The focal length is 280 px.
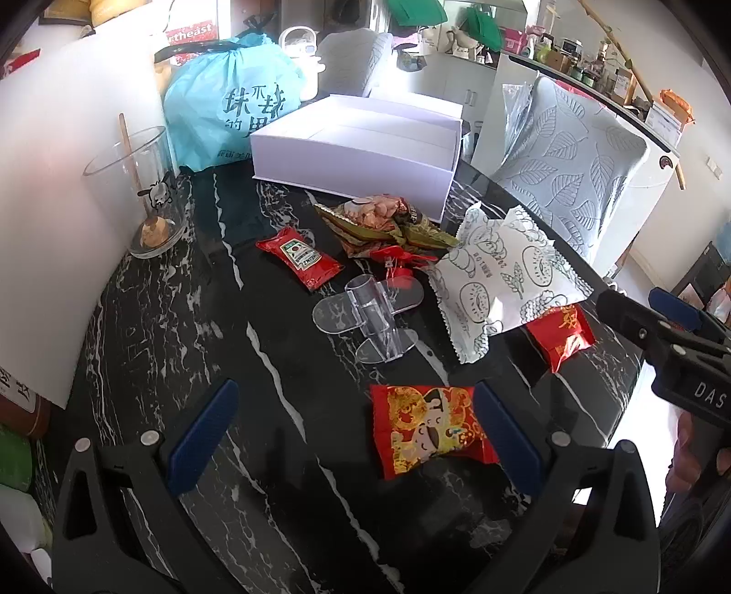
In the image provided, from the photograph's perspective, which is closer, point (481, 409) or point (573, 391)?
point (481, 409)

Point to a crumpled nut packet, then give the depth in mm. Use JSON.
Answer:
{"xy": [384, 220], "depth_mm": 207}

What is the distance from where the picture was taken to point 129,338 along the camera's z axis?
17.1 cm

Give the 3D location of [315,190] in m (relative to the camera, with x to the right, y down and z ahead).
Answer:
(-0.046, -0.114, 0.297)

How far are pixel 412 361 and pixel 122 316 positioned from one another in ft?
0.80

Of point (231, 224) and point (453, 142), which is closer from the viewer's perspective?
point (231, 224)

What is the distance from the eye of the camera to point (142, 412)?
14.0 cm

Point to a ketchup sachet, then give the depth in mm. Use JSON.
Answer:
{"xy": [299, 258], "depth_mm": 221}

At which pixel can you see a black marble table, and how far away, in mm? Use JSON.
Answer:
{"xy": [283, 457], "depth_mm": 139}

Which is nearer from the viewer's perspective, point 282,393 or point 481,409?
point 481,409

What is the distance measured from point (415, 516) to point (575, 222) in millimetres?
920

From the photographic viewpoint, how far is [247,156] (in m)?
0.33

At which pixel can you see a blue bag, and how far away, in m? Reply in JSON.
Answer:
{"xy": [229, 101], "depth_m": 0.243}

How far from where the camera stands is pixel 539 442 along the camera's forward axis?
0.06 meters

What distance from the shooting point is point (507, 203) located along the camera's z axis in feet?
1.05

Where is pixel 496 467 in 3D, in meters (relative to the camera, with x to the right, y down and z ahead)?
(0.089, 0.111, 0.137)

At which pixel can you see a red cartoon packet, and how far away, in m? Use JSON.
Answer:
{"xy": [430, 427], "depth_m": 0.136}

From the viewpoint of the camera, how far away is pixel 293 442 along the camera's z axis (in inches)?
5.69

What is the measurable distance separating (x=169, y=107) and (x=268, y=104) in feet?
0.45

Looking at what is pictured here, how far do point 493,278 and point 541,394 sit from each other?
9.9 cm

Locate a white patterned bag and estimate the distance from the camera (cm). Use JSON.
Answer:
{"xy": [503, 279], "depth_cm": 15.9}

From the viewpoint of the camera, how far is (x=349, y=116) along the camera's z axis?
1.354 ft

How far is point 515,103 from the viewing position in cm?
112.1
